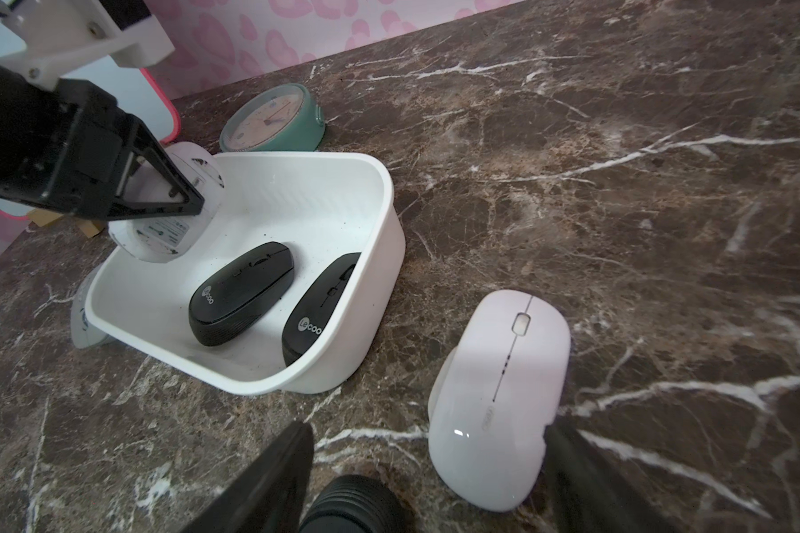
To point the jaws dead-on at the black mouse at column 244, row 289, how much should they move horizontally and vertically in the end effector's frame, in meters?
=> Left by 0.146 m, down by 0.035 m.
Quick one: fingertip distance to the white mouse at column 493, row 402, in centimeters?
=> 6.5 cm.
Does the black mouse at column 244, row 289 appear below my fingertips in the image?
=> No.
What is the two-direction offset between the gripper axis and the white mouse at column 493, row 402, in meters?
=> Right by 0.034 m, down by 0.035 m.
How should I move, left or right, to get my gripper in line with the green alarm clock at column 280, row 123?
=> Left.
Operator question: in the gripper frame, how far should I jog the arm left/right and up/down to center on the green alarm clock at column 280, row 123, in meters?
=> Left by 0.173 m, up by 0.072 m.
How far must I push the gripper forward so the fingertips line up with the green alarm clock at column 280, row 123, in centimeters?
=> 32.4 cm.
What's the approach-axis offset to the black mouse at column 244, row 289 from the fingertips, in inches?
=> 5.7 in.
